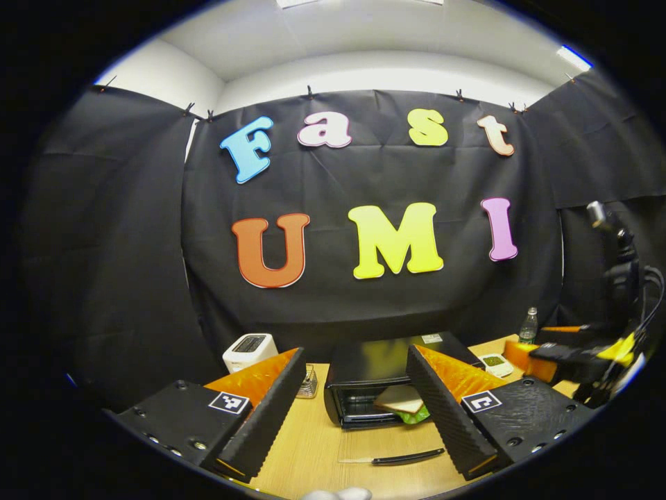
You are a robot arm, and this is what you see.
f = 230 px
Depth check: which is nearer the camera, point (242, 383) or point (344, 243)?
point (242, 383)
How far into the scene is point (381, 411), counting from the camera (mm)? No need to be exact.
around 361 mm
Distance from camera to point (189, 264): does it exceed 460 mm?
yep
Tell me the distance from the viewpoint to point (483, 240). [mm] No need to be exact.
around 689 mm
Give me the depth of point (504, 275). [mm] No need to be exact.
around 684 mm
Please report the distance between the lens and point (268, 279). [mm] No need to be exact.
around 762 mm
